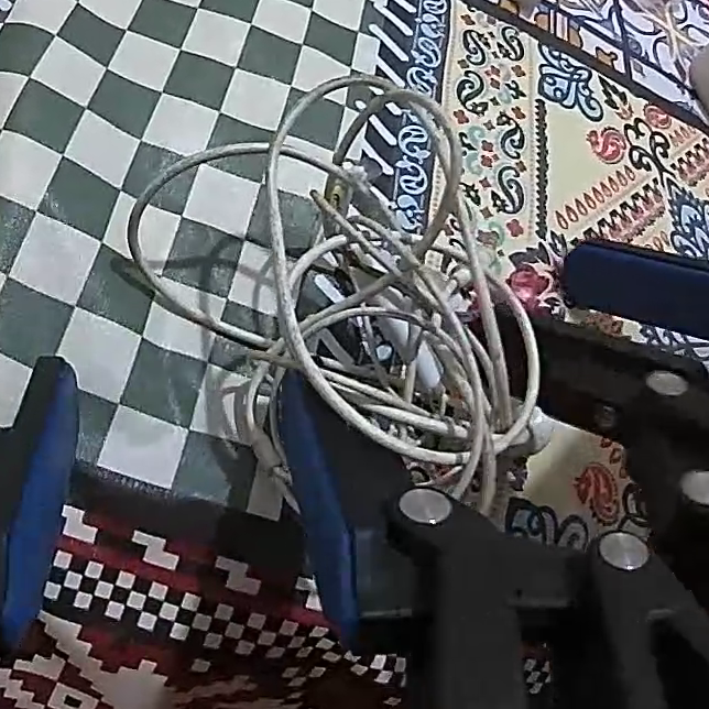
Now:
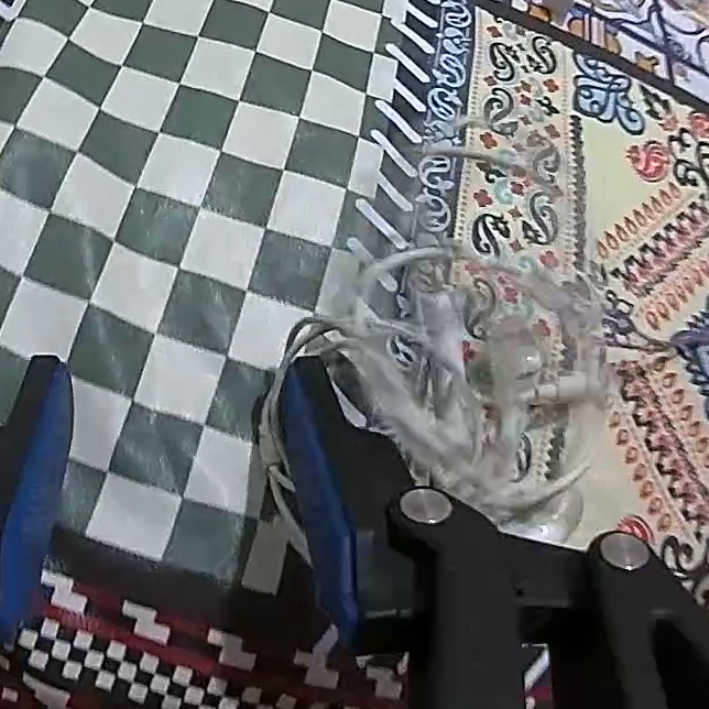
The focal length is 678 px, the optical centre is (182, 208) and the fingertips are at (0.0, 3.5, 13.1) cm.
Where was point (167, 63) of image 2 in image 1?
[169, 30]
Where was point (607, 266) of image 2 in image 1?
[567, 236]
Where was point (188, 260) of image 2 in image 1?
[190, 209]
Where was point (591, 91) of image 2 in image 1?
[555, 79]
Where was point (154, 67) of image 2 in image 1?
[157, 33]
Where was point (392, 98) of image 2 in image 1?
[375, 73]
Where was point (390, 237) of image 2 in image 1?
[373, 197]
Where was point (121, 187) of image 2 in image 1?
[127, 141]
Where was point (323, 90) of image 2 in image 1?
[312, 63]
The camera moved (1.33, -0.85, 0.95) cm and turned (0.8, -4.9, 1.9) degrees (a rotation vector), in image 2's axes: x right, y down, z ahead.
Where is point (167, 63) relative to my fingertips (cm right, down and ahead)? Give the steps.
In image 1: (169, 30)
Lens distortion: small
Corrected for the turn = (169, 30) rotated by (-0.8, 4.9, -1.9) degrees = (221, 39)
Disparity in x = 221 - 167 = 54 px
Pixels from centre = 221 - 182 = 39 px
Depth = (focal length * move right - pixels from centre * move ahead) / disparity = (678 * 1.33 - 39 * 0.95) / 54 = (901.74 - 37.05) / 54 = 864.69 / 54 = 16.0 cm
Right of the camera = (x - centre x) * depth / focal length = (167 - 182) * 16.0 / 678 = -0.4 cm
Down from the camera = (y - centre y) * depth / focal length = (63 - 208) * 16.0 / 678 = -3.4 cm
Offset = (right, down, depth) - fingertips = (-0.4, -3.4, 16.0) - (0.0, 3.5, 13.1) = (-0.4, -6.9, 2.9) cm
Would the fingertips close on that exact spot? no
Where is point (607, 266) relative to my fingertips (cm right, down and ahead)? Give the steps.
In image 1: (567, 236)
Lens distortion: too large to triangulate
Estimated depth: about 14.5 cm
Right of the camera: about 10.6 cm
Down from the camera: about 1.4 cm
Offset = (right, down, depth) - fingertips = (10.6, 1.4, 14.5) - (0.0, 3.5, 13.1) = (10.6, -2.1, 1.4) cm
Would the fingertips close on that exact spot? no
